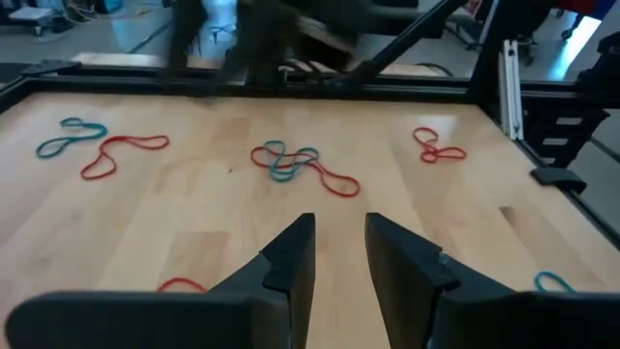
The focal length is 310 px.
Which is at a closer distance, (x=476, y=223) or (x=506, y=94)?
(x=476, y=223)

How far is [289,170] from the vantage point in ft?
1.209

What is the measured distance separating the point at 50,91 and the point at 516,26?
712 mm

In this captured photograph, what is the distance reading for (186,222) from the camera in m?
0.299

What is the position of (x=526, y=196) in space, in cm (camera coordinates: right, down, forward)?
(24.3, 2.1, 35.3)

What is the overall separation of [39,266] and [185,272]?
0.391 feet

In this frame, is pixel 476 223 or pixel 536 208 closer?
pixel 476 223

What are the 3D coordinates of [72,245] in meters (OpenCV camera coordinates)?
(-0.209, 0.059, 0.270)

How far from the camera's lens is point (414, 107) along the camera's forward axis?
0.512m

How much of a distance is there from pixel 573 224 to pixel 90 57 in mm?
795

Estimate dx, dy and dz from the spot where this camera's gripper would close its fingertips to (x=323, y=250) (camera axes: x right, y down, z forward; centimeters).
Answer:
(-0.1, 4.6, 17.2)

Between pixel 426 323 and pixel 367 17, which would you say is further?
pixel 367 17

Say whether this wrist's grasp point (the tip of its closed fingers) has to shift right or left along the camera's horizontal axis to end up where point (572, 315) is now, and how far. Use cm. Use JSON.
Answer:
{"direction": "right", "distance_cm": 1.8}

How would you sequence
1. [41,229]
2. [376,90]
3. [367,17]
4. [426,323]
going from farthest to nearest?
[376,90], [41,229], [367,17], [426,323]

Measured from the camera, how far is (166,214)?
30.5 centimetres

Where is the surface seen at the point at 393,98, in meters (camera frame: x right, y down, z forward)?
(0.135, -0.132, 0.521)

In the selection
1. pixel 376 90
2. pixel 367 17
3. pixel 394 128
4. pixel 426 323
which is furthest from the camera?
pixel 376 90

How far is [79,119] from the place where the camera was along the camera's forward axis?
43.2cm

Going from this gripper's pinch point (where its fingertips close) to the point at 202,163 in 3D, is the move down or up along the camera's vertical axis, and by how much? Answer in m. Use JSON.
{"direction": "up", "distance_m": 0.036}

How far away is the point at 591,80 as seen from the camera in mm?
549

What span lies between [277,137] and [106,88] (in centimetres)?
30.1

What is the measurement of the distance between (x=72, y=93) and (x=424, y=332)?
606mm

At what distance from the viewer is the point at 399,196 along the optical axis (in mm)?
342

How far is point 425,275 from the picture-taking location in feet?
0.208

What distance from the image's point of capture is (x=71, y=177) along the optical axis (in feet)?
1.108

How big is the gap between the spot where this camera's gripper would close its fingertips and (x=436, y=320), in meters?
0.053
